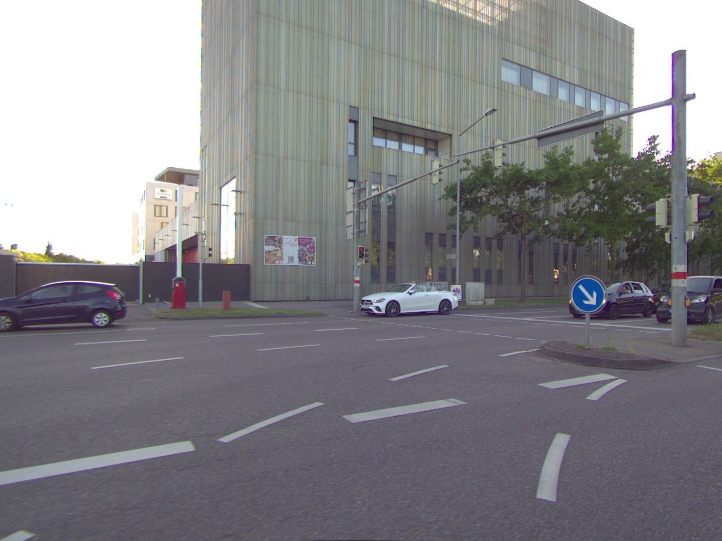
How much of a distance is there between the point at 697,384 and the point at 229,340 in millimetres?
8624

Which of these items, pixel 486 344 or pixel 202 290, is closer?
pixel 486 344

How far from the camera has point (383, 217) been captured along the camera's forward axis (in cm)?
3131

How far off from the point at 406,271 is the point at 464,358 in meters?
24.7

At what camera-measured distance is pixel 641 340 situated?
9878mm

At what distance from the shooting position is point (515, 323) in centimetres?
1383

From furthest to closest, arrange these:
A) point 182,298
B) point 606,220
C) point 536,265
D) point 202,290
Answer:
1. point 536,265
2. point 606,220
3. point 202,290
4. point 182,298

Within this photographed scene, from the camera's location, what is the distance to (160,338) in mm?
10655

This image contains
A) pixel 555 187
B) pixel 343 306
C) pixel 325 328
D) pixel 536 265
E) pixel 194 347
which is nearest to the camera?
pixel 194 347

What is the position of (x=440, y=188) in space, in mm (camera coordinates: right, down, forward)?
(6048, -5990, 33955)

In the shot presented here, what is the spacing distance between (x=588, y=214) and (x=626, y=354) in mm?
29841

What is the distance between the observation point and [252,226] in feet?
87.3

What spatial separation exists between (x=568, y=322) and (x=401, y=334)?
6539mm

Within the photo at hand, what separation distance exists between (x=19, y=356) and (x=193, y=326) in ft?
18.3

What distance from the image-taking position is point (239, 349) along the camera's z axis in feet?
29.0

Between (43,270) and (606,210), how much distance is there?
37157 millimetres

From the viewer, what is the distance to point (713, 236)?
3821 cm

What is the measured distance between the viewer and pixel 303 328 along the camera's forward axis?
12.7 metres

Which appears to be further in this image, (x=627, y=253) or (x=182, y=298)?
(x=627, y=253)

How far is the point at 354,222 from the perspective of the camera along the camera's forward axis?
70.9 ft

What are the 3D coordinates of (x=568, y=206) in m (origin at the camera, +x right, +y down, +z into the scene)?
(16.08, -4.76, 34.56)

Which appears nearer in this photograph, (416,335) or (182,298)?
(416,335)

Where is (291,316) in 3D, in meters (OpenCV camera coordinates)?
(-2.72, 1.73, 17.39)
